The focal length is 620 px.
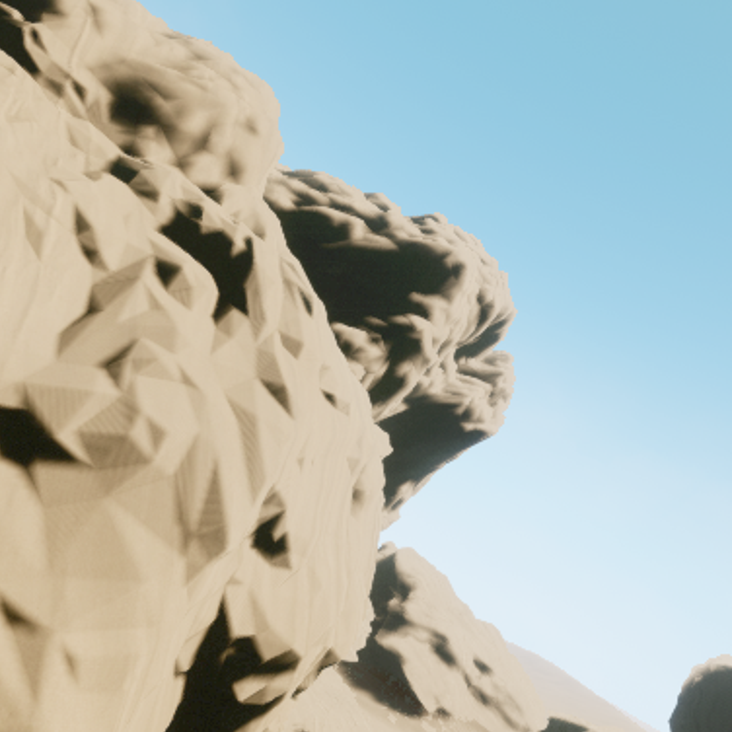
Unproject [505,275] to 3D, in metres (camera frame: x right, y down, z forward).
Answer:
(11.61, -7.53, 49.86)

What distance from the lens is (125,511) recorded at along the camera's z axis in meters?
12.1

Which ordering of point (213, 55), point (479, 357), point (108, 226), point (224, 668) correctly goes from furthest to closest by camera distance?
1. point (479, 357)
2. point (213, 55)
3. point (108, 226)
4. point (224, 668)

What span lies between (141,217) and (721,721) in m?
70.8

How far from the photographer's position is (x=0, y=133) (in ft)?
52.2

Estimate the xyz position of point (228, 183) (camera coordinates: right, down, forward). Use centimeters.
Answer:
(-466, -644, 2230)

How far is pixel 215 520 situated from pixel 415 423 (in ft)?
111

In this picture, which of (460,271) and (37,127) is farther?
(460,271)

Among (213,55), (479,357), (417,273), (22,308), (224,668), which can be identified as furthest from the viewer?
(479,357)

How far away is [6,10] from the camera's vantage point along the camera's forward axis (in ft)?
69.8

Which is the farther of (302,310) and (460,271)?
(460,271)

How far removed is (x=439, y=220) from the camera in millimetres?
45594

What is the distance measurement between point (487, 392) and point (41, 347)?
3954 cm

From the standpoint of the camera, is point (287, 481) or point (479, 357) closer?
point (287, 481)

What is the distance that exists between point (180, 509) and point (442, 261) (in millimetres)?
29466

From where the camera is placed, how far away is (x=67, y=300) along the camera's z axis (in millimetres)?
14277

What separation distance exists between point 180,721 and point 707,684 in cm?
6708

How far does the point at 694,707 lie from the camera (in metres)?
62.8

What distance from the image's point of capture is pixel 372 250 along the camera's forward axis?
122 feet

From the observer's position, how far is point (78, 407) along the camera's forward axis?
12576mm

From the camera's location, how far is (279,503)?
15813mm

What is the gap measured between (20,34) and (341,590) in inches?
792

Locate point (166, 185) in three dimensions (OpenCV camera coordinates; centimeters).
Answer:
(-587, -547, 1936)
